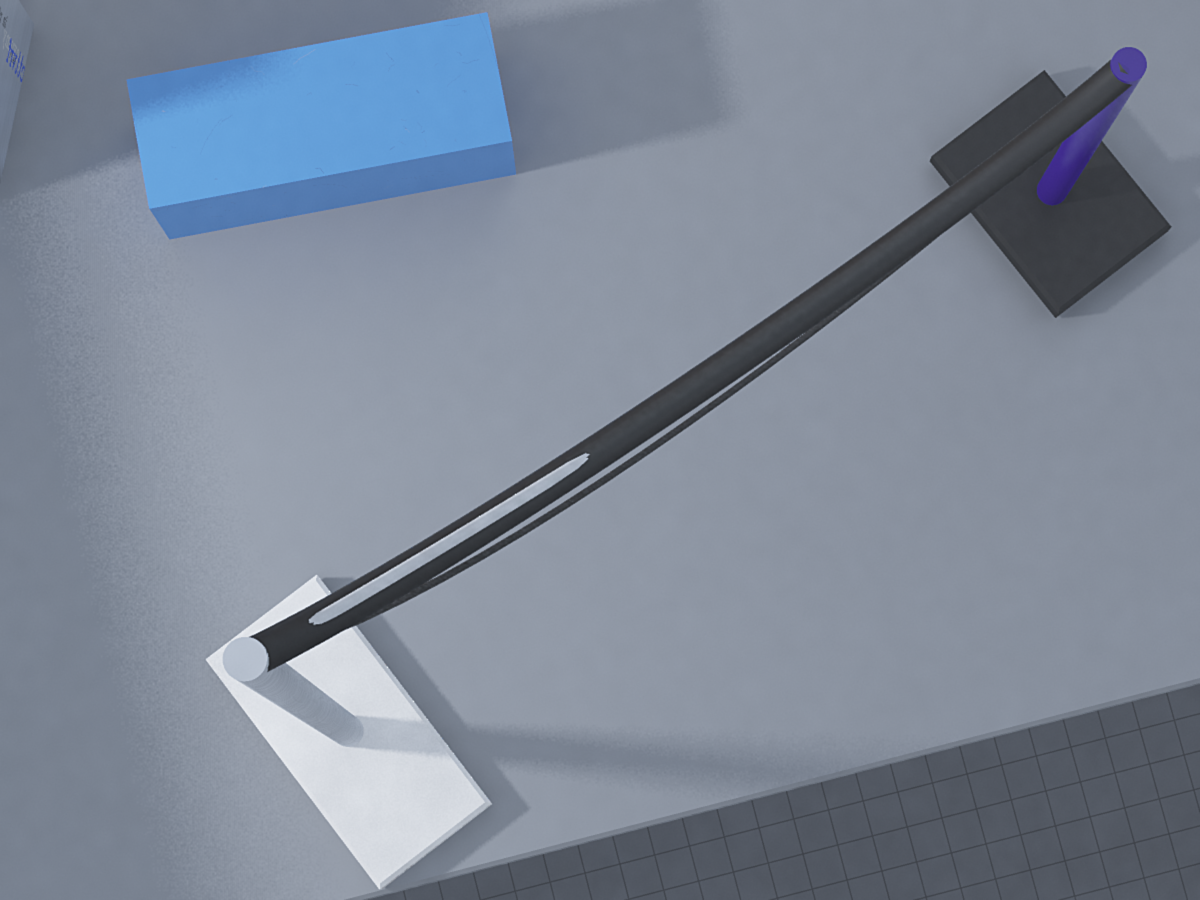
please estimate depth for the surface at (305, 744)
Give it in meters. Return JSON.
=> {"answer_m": 1.50}
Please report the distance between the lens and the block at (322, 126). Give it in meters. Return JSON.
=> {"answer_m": 1.48}
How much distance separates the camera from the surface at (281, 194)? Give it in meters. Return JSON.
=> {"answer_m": 1.50}
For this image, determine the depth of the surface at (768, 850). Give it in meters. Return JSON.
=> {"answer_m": 2.33}
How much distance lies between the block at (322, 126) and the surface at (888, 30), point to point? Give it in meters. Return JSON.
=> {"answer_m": 0.27}
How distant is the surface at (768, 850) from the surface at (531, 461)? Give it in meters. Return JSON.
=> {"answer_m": 0.86}
